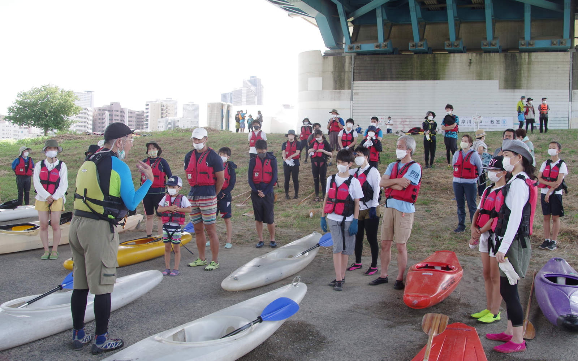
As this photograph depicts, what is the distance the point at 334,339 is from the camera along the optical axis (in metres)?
3.37

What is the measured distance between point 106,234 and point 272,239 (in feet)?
12.8

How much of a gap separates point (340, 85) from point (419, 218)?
679 inches

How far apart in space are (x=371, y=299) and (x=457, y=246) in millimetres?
2761

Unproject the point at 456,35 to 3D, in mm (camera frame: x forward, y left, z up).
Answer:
(22656, -10190, 8846)

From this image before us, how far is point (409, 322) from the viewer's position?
3.69 meters

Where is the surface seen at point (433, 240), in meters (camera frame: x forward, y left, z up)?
(6.68, -2.59, -1.08)

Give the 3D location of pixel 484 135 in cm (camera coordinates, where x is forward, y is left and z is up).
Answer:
(729, -383, 89)

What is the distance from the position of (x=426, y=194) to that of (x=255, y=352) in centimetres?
756

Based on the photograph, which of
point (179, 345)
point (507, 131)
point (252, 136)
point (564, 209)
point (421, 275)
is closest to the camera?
point (179, 345)

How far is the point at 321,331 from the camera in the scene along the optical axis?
352 cm

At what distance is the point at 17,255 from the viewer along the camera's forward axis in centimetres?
606

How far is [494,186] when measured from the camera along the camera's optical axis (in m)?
3.58

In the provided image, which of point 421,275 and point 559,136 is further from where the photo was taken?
point 559,136

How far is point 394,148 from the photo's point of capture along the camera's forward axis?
46.7 feet

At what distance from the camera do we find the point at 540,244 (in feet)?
20.0

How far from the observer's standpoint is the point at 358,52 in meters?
23.4

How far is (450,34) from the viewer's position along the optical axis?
845 inches

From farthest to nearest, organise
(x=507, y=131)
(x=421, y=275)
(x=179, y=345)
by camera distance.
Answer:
(x=507, y=131), (x=421, y=275), (x=179, y=345)

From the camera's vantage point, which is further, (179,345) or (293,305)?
(293,305)

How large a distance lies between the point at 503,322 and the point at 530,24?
76.8 ft

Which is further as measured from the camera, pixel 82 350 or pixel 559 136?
pixel 559 136

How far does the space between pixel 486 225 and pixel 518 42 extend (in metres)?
23.0
